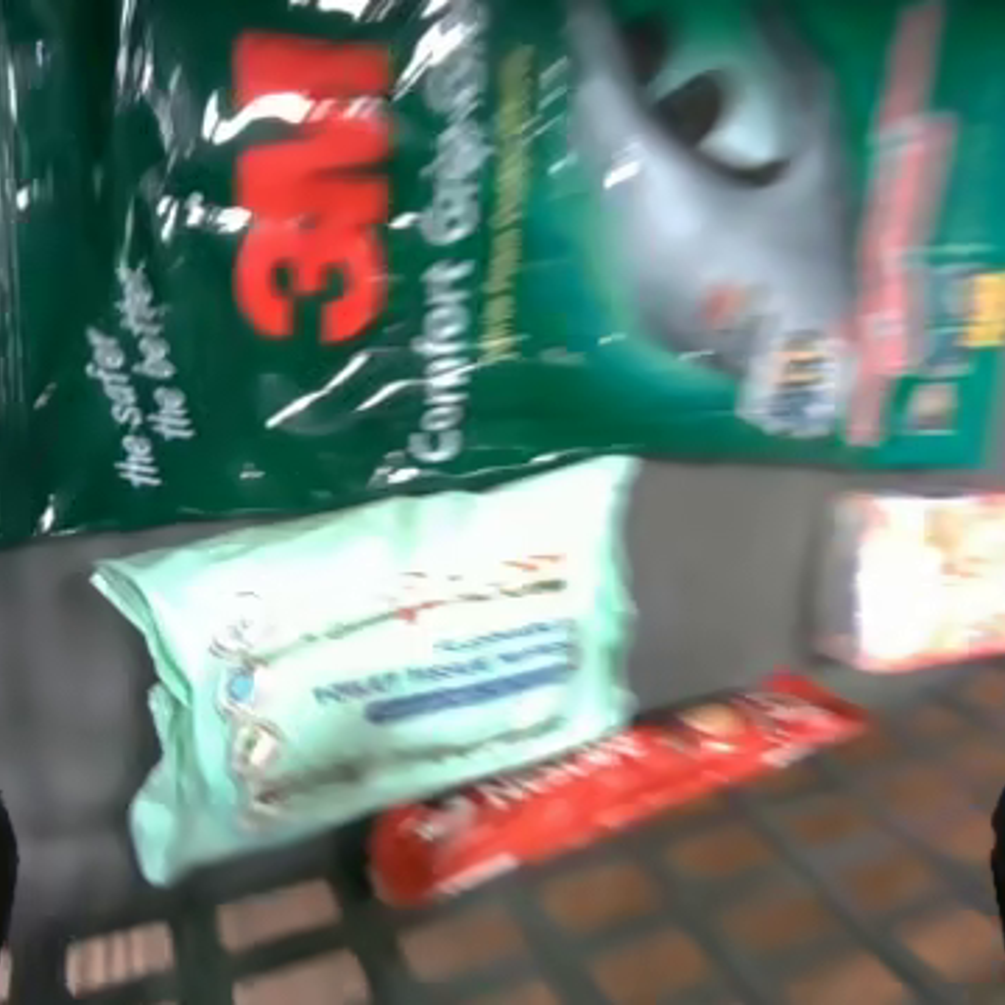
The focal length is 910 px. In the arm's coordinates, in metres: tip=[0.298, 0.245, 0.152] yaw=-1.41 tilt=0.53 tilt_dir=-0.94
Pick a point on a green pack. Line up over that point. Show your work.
Green pack: at (439, 252)
Spot straight below the gripper: (268, 547)
Error right in the picture: about 0.041 m
Error up in the picture: about 0.063 m
Picture right, in the arm's axes = (cos(yaw), sin(yaw)) = (cos(-1.41), sin(-1.41)) = (0.160, -0.987)
Picture up, in the arm's axes = (-sin(yaw), cos(yaw)) = (0.987, 0.160)
Move = error right * picture right + error up * picture up = 0.041 * (0.160, -0.987) + 0.063 * (0.987, 0.160) = (0.069, -0.030) m
New position = tip + move = (0.298, 0.245) + (0.069, -0.030) = (0.367, 0.215) m
Distance to move = sqrt(0.069^2 + (-0.030)^2) = 0.075 m
Lined up before moving (within 0.02 m)? 0.075 >= 0.02, so no
